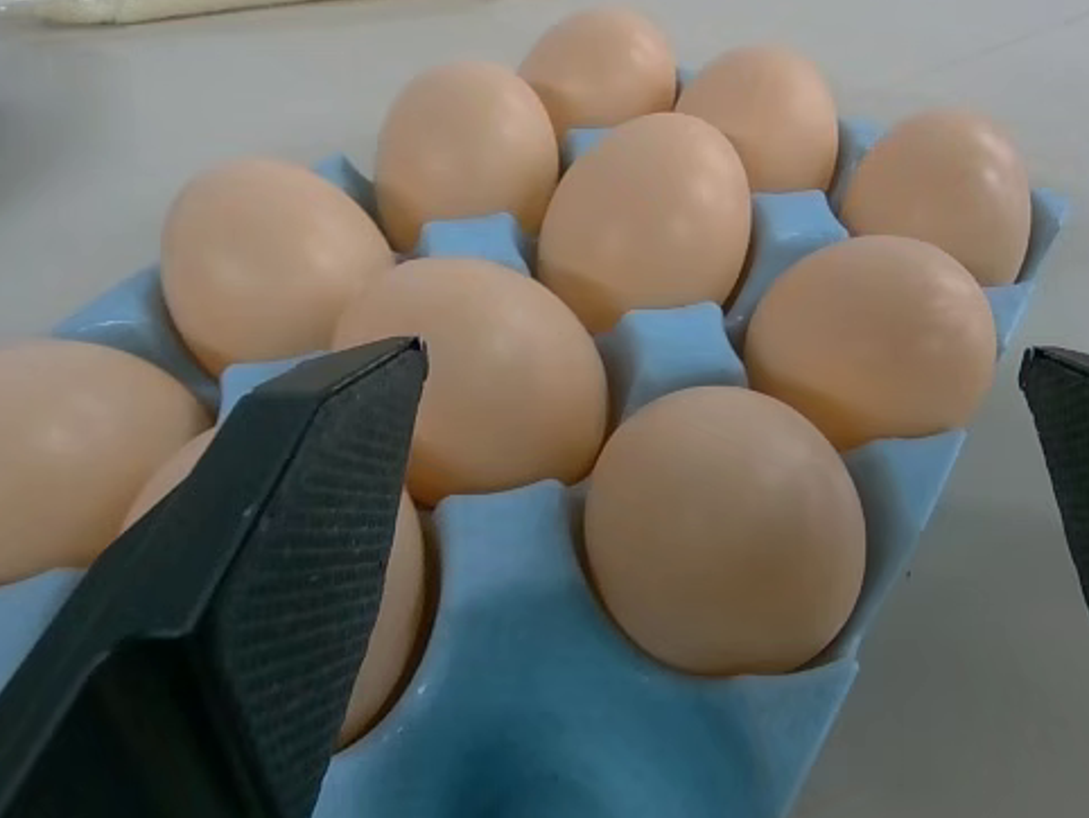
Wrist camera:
For a robot that picked up the egg carton located at (538, 737), which way would it carry it to reach the smooth orange-tan egg, left or right in the frame? Answer: Right.
Does the smooth orange-tan egg have a width below 7.9 cm? Return a boolean. Answer: True
Using the smooth orange-tan egg as the anchor, which vertical direction in the image is the egg carton located at (538, 737)? Answer up or down. Answer: Down.
